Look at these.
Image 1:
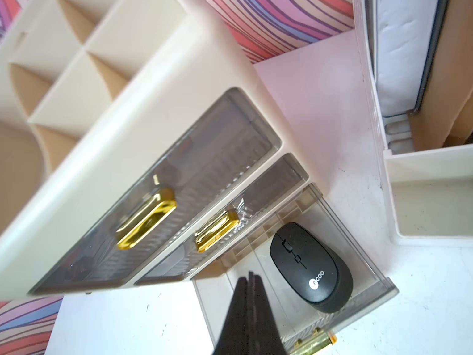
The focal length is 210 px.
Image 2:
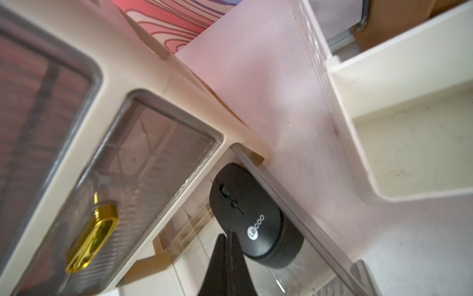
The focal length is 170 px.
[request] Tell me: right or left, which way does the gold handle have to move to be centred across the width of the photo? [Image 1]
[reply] Right.
